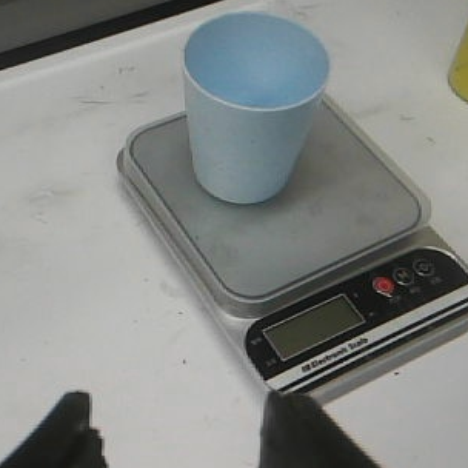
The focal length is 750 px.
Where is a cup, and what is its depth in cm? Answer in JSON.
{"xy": [256, 70], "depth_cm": 42.2}
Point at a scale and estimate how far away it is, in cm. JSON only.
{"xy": [328, 280], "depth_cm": 42.0}
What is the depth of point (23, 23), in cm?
54.0
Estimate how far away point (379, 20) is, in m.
0.61
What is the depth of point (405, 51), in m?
0.58
